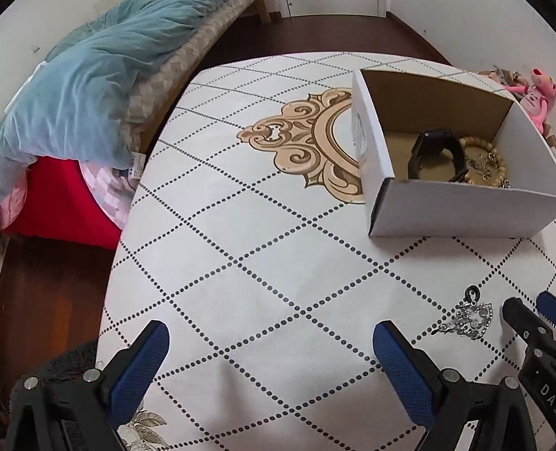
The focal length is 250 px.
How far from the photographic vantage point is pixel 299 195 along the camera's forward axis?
203 millimetres

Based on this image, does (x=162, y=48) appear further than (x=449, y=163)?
Yes

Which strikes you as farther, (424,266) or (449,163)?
(449,163)

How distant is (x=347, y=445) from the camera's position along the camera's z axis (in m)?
0.110

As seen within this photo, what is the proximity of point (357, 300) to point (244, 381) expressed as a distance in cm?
9.4

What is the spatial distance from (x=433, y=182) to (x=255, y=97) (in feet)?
0.802

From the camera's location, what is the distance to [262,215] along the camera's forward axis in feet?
0.654

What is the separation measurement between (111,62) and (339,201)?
1.333ft

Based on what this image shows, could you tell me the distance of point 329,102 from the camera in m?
0.256

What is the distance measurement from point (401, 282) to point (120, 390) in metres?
0.171

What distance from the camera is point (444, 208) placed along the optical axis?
129 millimetres

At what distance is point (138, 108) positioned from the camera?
1.242ft

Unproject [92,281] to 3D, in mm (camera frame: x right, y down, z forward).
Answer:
(-705, 195, 745)

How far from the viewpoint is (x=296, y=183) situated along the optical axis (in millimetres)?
208

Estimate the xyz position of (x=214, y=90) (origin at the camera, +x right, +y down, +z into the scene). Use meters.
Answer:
(-0.088, -0.195, 0.312)

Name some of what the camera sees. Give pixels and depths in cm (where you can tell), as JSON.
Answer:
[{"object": "chain", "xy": [468, 319]}, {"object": "blue duvet", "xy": [76, 99]}, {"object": "box", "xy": [459, 213], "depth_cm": 13.2}]

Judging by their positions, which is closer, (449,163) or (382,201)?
(382,201)

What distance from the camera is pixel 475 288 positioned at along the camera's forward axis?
0.465 ft
